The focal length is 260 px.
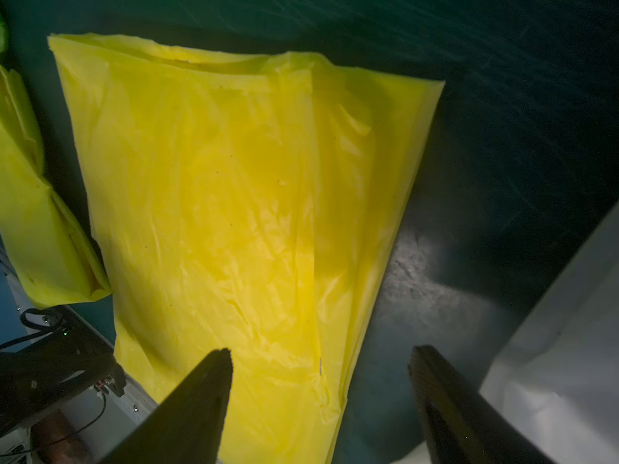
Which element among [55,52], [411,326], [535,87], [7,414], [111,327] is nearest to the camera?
[535,87]

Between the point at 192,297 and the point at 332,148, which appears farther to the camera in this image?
the point at 192,297

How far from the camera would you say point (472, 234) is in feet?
0.334

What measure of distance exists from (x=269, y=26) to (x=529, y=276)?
142 millimetres

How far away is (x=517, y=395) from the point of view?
0.097 metres

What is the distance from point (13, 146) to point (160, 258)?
0.198 meters

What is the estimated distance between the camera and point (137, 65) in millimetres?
132

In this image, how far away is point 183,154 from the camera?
0.134 meters

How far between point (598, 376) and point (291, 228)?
11.4 centimetres

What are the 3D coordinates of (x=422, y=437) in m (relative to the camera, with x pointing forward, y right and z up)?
(0.142, 0.061, -0.104)

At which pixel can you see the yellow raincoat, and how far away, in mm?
[233,201], 129 mm

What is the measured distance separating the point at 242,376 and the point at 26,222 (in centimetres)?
28.0

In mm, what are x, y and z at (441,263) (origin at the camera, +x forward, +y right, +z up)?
(111, 57, -12)

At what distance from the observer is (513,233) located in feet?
0.312

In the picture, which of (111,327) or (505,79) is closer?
(505,79)

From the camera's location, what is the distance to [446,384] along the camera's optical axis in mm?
76

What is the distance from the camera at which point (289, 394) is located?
0.534ft

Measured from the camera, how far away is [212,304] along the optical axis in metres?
0.167
